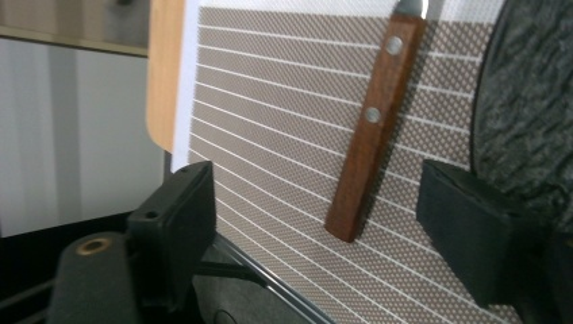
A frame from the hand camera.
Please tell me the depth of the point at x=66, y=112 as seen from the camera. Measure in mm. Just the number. 1018
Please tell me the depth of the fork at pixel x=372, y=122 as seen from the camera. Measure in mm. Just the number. 119
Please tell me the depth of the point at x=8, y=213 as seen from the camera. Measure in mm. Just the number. 988
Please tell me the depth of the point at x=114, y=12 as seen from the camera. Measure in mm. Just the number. 1428
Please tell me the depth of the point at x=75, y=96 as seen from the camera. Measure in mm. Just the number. 1023
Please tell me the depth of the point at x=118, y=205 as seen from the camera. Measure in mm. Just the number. 1214
